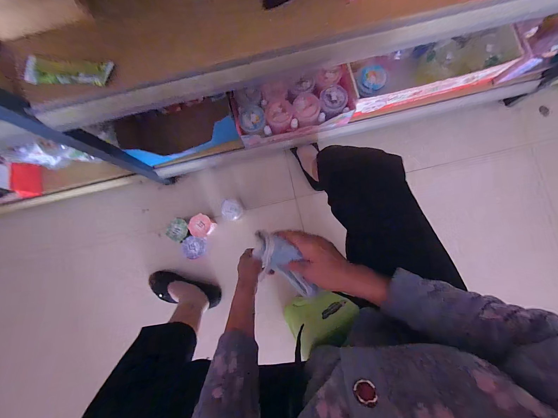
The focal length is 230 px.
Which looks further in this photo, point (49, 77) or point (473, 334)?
point (49, 77)

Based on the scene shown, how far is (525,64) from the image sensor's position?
0.576 m

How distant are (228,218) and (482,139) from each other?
0.889 meters

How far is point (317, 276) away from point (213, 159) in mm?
540

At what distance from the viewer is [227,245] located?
773 millimetres

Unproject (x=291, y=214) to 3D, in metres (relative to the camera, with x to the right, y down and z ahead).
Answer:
(0.041, 0.019, 0.772)

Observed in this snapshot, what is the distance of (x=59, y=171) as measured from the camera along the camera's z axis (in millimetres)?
688

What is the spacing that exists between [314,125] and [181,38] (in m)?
0.374

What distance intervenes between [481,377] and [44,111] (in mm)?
659

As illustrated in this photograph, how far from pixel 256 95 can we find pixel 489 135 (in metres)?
0.785

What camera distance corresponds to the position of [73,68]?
0.349 metres

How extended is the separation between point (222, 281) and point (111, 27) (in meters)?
0.671

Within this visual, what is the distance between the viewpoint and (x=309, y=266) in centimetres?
37.7

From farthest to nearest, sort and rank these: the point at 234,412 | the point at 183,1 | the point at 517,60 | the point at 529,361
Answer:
the point at 517,60
the point at 183,1
the point at 234,412
the point at 529,361

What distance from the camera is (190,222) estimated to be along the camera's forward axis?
71.4cm

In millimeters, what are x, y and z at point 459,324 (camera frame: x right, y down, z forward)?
(212, 136, 276)

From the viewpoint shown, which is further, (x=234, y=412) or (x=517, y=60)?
(x=517, y=60)

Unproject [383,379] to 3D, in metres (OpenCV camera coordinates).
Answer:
(0.099, 0.162, 0.223)

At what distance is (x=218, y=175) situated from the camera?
77.3cm

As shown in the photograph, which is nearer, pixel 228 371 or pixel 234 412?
pixel 234 412

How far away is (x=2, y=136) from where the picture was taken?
568 millimetres

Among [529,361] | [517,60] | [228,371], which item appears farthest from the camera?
[517,60]

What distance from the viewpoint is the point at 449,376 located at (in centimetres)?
20.7
